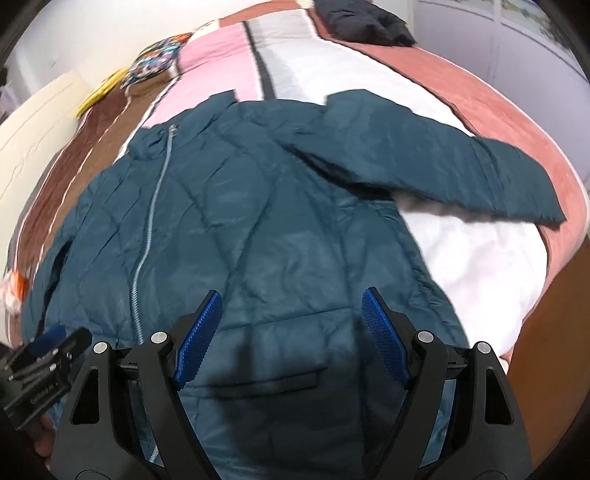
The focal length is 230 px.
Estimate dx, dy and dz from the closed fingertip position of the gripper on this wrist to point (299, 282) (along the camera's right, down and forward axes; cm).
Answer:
(0.5, -0.6, 2.5)

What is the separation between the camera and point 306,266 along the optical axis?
6.32 inches

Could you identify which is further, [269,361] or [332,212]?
[332,212]

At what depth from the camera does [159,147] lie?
0.301 meters

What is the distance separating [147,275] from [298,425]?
17.7cm

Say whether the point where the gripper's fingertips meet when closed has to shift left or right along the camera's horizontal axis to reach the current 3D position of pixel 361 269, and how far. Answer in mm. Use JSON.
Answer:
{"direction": "right", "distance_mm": 53}

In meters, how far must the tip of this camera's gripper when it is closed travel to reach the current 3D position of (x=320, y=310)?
0.030

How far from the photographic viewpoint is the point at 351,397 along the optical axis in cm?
11.7

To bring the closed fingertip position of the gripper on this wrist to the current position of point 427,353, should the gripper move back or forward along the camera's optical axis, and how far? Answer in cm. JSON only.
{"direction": "back", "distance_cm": 6.8}

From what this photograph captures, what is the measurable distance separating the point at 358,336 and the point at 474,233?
5.58 inches

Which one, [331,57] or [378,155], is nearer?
[378,155]

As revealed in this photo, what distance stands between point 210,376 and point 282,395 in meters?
0.053

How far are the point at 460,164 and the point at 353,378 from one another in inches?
9.57

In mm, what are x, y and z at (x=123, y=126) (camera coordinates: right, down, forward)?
(-572, -381, 537)

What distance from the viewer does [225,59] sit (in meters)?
0.719

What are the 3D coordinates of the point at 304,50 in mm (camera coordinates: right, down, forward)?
(41, -609, 544)

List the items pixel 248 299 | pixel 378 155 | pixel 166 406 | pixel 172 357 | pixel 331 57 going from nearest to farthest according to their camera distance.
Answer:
pixel 166 406 < pixel 172 357 < pixel 248 299 < pixel 378 155 < pixel 331 57

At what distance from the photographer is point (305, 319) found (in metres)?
0.145

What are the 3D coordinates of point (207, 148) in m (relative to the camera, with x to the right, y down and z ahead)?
(-0.112, -0.119, 0.267)

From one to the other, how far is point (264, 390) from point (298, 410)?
0.027 meters

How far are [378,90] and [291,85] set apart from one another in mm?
165

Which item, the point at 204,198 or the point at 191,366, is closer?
the point at 191,366

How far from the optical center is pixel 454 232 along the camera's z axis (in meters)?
0.165

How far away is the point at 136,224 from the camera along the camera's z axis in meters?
0.221

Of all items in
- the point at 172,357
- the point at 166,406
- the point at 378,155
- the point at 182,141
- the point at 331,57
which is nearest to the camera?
the point at 166,406

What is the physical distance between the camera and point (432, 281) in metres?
0.152

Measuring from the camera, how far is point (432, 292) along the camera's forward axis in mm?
147
